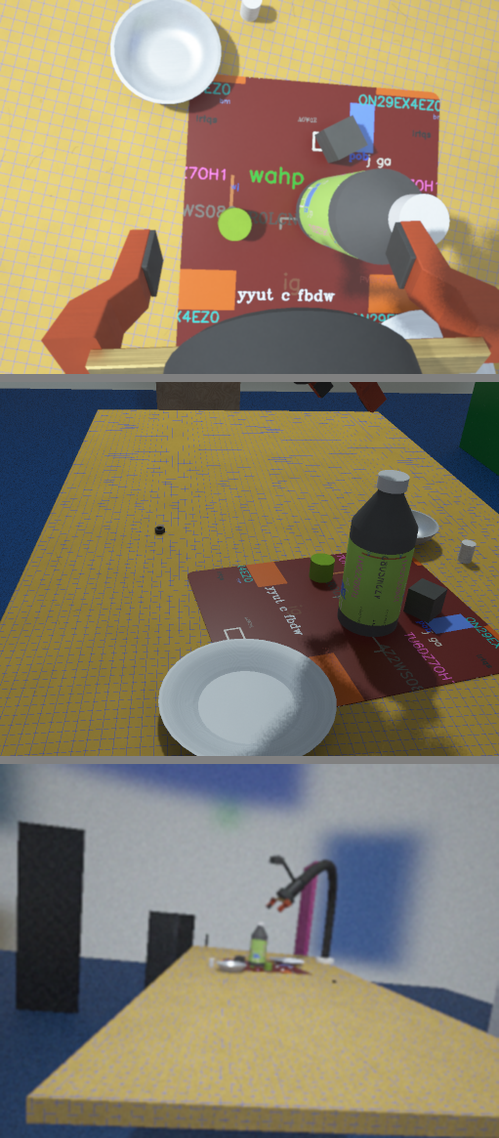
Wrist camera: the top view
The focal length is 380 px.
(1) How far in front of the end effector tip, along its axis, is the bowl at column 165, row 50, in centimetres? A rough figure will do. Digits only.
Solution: 27
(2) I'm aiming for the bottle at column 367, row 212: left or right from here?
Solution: right
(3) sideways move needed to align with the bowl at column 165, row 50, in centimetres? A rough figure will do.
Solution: 9 left
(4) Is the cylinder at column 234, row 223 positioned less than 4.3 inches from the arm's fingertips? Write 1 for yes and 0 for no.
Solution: 0
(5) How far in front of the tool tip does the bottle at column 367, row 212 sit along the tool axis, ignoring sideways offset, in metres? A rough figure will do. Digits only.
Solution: 0.07
